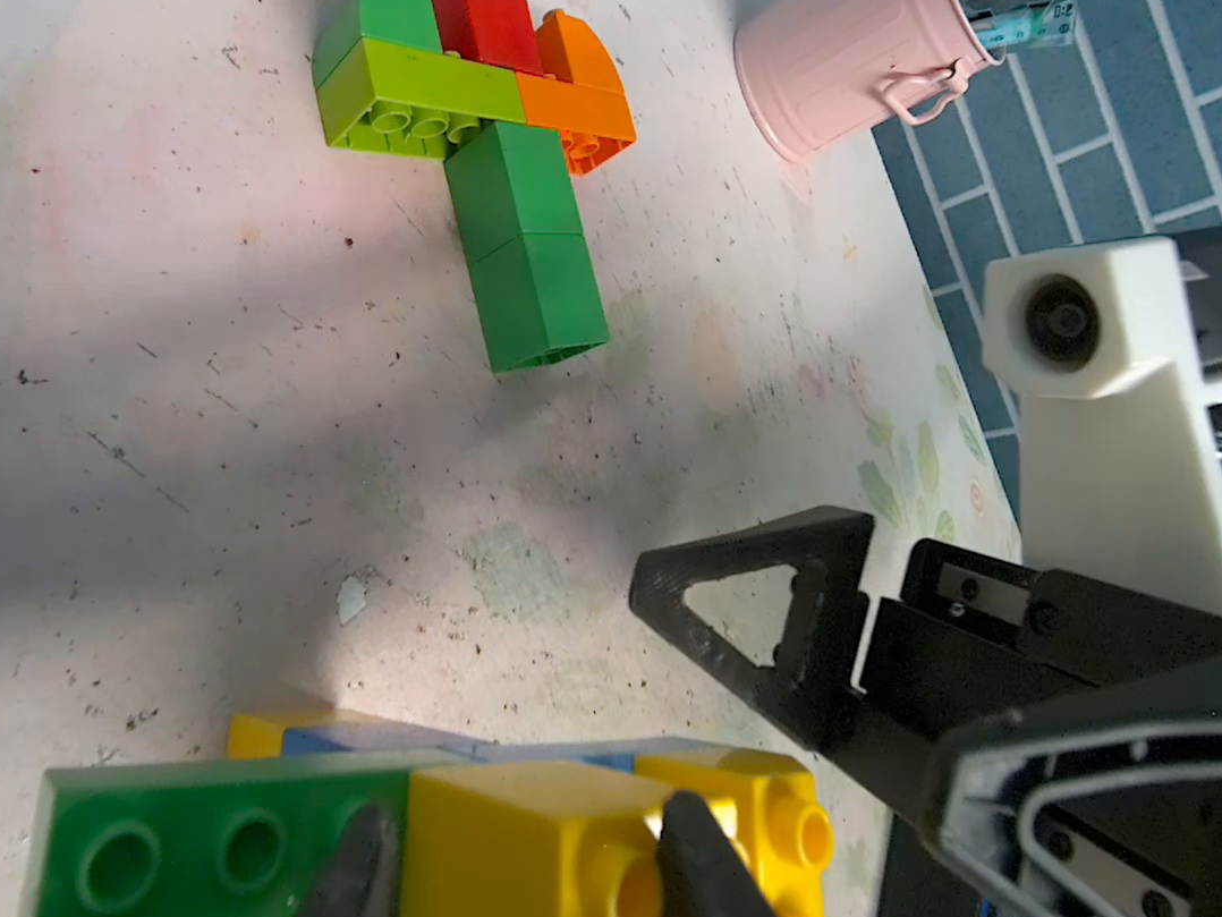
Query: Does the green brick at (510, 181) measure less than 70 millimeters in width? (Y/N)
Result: Y
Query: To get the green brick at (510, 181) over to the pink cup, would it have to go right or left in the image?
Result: right
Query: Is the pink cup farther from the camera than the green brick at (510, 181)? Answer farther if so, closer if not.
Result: farther
